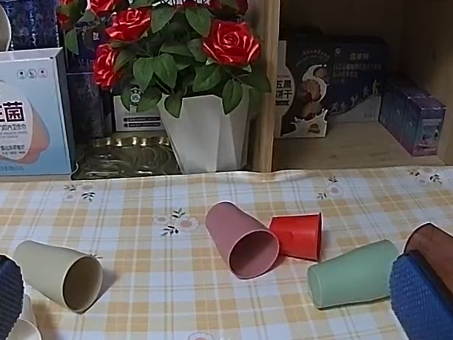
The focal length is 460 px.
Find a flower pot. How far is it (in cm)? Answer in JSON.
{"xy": [208, 138], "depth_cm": 75.7}
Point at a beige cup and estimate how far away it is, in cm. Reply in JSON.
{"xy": [44, 266], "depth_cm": 49.2}
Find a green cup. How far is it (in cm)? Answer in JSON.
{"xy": [356, 275], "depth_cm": 48.5}
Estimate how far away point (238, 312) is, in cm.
50.7
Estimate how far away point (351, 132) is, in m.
1.019
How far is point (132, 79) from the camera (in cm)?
69.6
